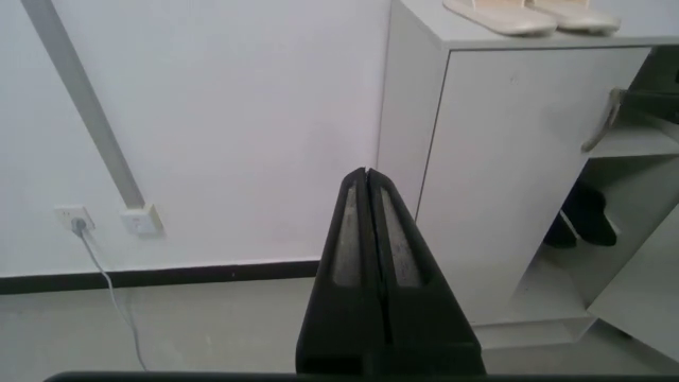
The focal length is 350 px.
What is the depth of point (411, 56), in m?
0.549
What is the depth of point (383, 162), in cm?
79.4
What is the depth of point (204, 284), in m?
1.061
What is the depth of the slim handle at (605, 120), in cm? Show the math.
Real size ≈ 9.8 cm
Edges: (589, 151), (622, 89)
Size in pixels = sqrt((622 - 589)^2 + (151 - 89)^2) = 70 px
Depth = focal length * real size / size in pixels = 350 * 9.8 / 70 = 49.0 cm
